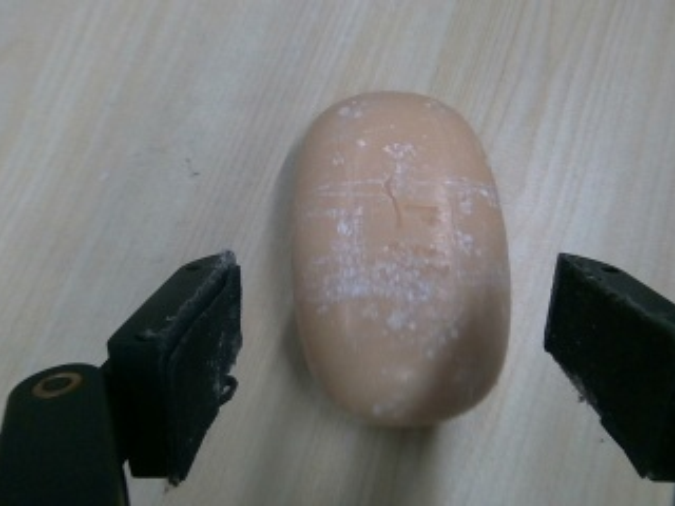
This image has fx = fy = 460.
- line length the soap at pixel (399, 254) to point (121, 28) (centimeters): 12.2
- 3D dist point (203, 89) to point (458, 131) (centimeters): 8.3
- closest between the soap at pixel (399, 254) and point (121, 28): soap at pixel (399, 254)
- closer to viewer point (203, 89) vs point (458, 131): point (458, 131)
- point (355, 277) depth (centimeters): 11.3
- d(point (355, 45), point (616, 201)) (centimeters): 10.3
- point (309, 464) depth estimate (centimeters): 12.8
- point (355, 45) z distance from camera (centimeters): 15.7
